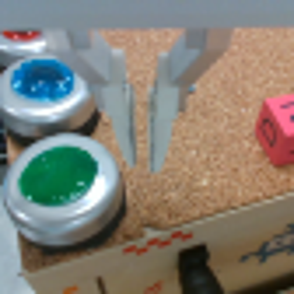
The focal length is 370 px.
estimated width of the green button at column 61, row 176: 1.5 in.
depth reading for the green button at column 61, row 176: 8.1 in.
